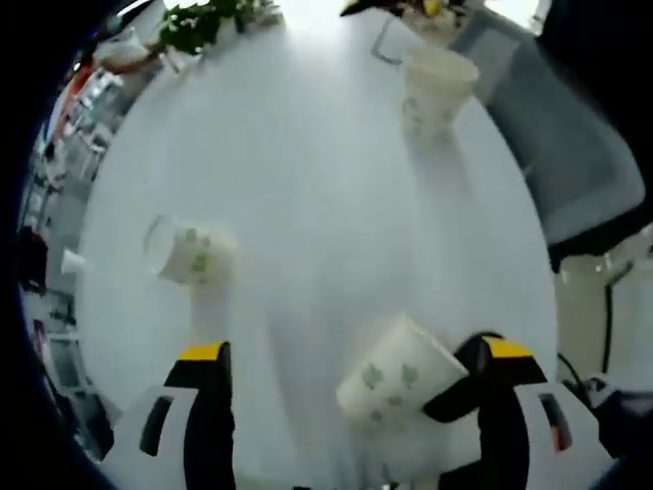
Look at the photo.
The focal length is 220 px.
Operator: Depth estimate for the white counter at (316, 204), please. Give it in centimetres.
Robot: It's about 21.5 cm away.
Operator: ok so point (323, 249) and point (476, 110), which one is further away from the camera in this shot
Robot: point (476, 110)
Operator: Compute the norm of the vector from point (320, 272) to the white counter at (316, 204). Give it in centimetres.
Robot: 6.8 cm or so.
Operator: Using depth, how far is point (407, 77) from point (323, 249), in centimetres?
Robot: I'd say 18.6 cm.
